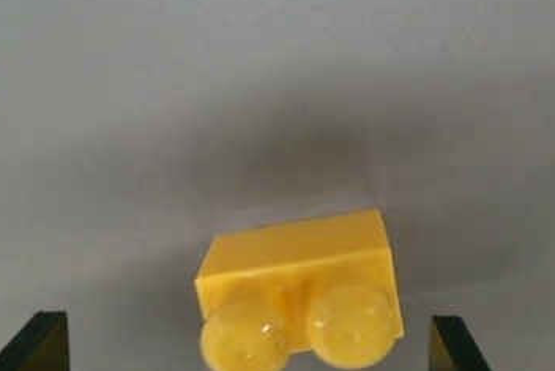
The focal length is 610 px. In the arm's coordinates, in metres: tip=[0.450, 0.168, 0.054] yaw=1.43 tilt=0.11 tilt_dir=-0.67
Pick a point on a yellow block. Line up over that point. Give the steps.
Yellow block: at (298, 294)
Spot straight below the gripper: (259, 294)
Gap right in the image ≈ 0.011 m
Gap up in the image ≈ -0.002 m
Image right, in the arm's axes = (cos(yaw), sin(yaw)) = (cos(1.43), sin(1.43)) = (0.140, 0.990)
Image up, in the arm's axes = (-sin(yaw), cos(yaw)) = (-0.990, 0.140)
Move = gap right * image right + gap up * image up = 0.011 * (0.140, 0.990) + (-0.002) * (-0.990, 0.140) = (0.004, 0.011) m
Goal = tip + move = (0.450, 0.168) + (0.004, 0.011) = (0.454, 0.179) m
Distance to move = sqrt(0.004^2 + 0.011^2) = 0.012 m
Lined up before moving (within 0.02 m)? 0.012 < 0.02, so yes
